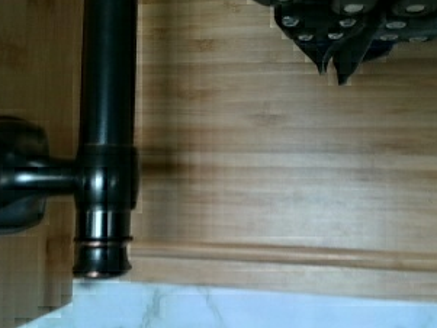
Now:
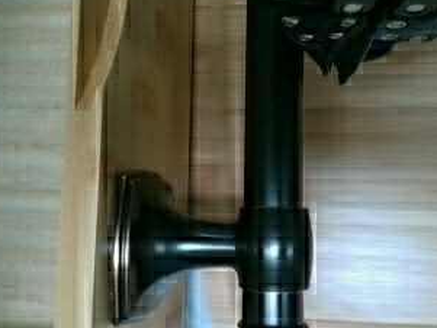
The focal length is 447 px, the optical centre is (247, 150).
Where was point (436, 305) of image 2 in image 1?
hidden
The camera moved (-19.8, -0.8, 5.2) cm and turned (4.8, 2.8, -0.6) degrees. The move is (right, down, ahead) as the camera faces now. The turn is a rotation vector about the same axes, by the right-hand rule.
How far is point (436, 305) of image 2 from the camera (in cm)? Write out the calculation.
Same point in image 1: hidden, so can't triangulate
Estimated depth ≈ 21.3 cm
